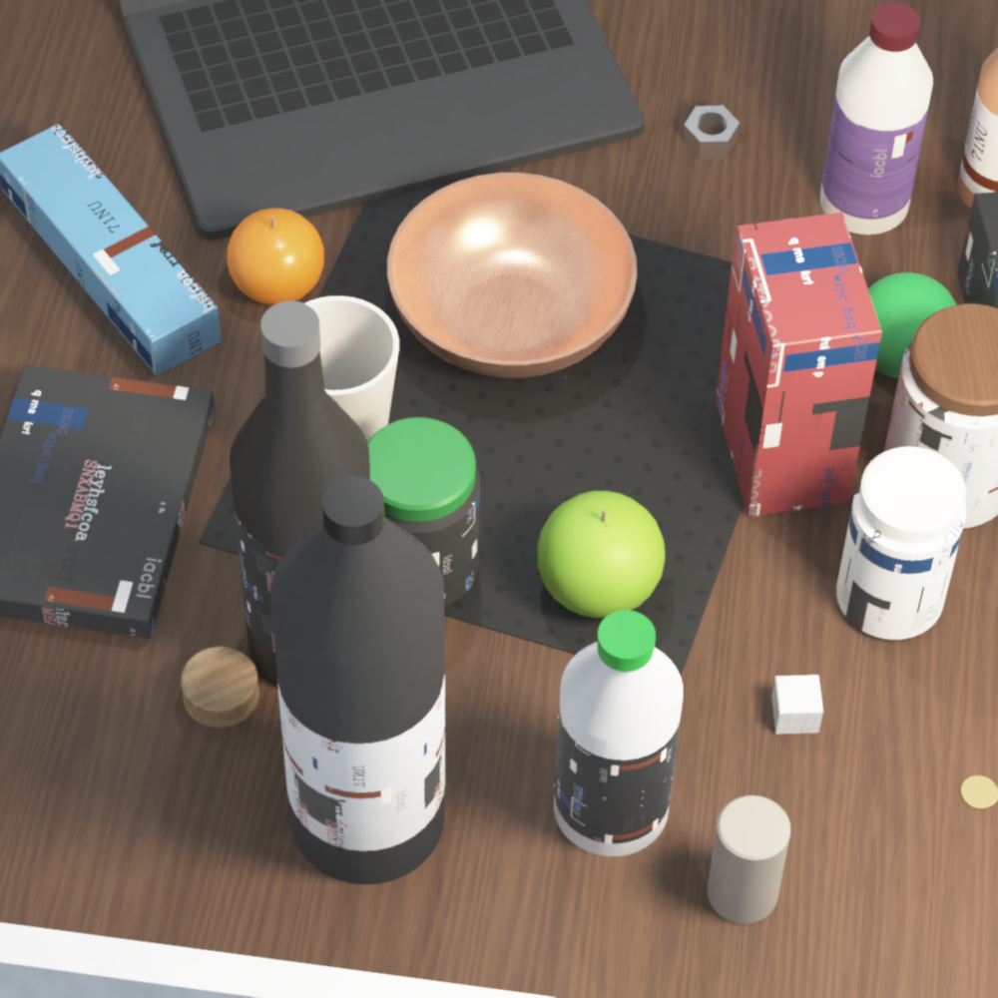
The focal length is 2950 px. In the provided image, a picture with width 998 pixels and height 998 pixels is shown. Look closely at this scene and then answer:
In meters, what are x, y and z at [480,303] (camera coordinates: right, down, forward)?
(-0.012, -0.125, 1.892)

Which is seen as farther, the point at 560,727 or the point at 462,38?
the point at 462,38

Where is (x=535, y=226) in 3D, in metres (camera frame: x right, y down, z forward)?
(0.024, -0.177, 1.911)

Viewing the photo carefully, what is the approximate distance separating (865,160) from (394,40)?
34.8 centimetres

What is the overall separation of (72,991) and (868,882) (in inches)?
19.11

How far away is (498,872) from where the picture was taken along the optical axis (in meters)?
1.661

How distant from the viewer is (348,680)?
58.19 inches

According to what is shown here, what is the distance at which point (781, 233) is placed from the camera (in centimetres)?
171.4

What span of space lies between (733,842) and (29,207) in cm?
65.8

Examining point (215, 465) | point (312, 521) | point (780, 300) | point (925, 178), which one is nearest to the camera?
point (312, 521)

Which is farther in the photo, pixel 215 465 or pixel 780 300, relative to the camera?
pixel 215 465

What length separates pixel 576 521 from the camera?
171.7 centimetres

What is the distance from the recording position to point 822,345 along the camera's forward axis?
1.673 m

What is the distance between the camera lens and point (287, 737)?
5.150 feet

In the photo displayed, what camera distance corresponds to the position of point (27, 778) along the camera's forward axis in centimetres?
169.2

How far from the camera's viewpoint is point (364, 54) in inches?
79.02

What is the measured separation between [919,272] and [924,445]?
0.213 m
